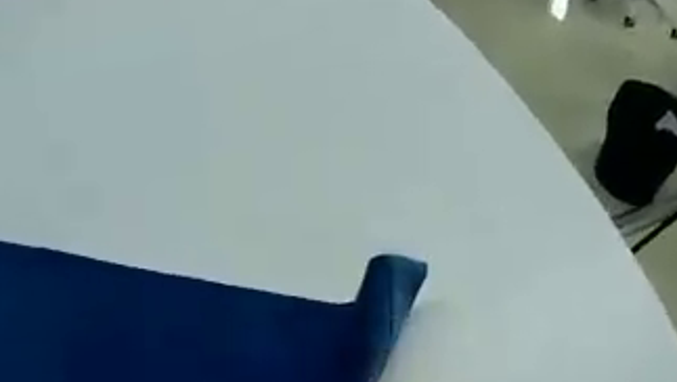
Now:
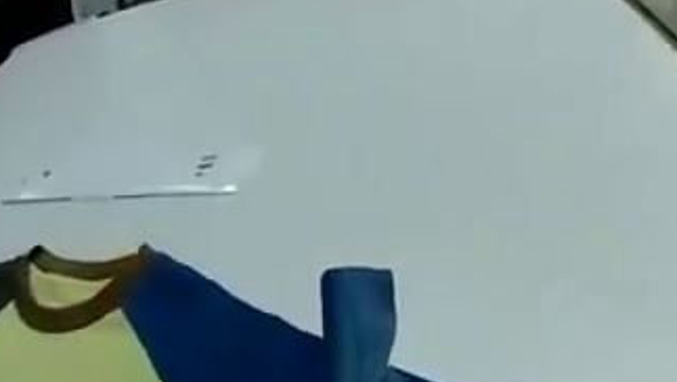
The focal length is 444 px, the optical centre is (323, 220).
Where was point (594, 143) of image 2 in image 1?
[192, 22]
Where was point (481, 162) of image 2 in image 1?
[79, 70]
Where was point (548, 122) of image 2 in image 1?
[157, 21]
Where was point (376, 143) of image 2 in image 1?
[13, 85]
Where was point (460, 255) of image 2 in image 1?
[29, 142]
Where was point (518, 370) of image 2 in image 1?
[35, 214]
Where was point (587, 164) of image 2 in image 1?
[175, 40]
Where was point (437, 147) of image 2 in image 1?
[52, 71]
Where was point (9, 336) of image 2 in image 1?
out of view
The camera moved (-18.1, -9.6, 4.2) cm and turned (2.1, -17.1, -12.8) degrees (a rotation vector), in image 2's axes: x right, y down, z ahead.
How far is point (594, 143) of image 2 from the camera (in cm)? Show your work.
In image 1: (192, 22)
Lens distortion: too large to triangulate
Estimated depth ≈ 29.7 cm
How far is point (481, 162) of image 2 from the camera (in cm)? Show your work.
In image 1: (79, 70)
Lens distortion: too large to triangulate
Estimated depth ≈ 30.4 cm
